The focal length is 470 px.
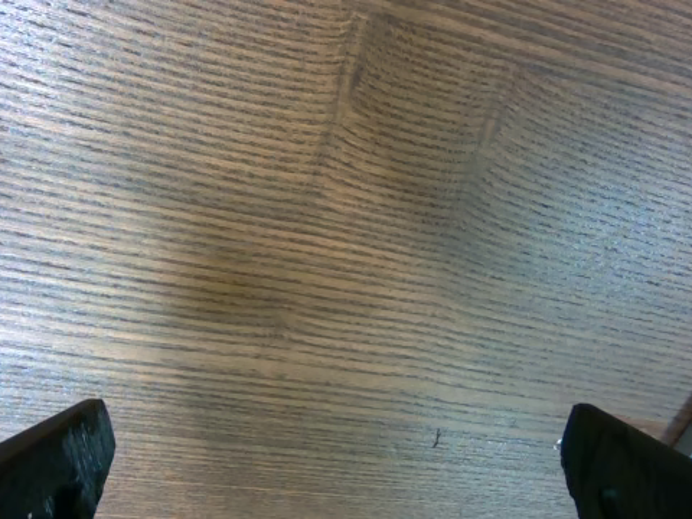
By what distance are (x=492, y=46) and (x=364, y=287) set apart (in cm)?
6.6

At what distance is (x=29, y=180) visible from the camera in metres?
0.104

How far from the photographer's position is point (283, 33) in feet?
0.330

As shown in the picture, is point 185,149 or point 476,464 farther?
point 476,464

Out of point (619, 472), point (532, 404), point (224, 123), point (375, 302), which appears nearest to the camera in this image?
point (619, 472)

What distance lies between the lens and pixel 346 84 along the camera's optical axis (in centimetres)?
10.6

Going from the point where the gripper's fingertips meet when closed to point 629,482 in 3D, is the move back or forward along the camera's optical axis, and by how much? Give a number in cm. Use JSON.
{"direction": "back", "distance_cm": 2.0}

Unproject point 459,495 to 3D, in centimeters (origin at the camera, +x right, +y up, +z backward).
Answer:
(3.8, -8.0, -15.7)

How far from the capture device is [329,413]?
5.42 inches

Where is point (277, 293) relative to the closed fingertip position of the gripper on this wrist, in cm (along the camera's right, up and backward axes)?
(-1.7, 2.5, -2.6)

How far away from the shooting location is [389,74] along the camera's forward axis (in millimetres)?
106

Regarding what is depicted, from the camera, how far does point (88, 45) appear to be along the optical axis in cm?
9.6

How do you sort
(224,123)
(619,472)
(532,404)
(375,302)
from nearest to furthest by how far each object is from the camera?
(619,472) < (224,123) < (375,302) < (532,404)

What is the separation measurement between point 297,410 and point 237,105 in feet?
0.278

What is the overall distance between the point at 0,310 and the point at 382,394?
102mm

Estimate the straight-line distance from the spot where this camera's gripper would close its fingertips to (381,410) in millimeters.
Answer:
47

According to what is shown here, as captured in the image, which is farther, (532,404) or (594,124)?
(532,404)

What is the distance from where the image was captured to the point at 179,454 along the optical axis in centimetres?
13.5

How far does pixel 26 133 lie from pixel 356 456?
0.123 metres

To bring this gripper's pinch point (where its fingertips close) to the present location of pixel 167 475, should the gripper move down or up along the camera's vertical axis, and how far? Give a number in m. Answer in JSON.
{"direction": "down", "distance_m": 0.030}

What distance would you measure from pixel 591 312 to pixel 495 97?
0.071 meters

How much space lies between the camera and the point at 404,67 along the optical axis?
0.348 ft

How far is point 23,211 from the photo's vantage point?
0.106 metres

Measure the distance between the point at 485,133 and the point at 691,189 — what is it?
64 millimetres

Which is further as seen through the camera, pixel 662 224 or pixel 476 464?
pixel 476 464

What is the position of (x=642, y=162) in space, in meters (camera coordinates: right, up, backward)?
(0.078, 0.026, -0.123)

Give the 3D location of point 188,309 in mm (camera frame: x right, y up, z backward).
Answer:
(-40, -13, -120)
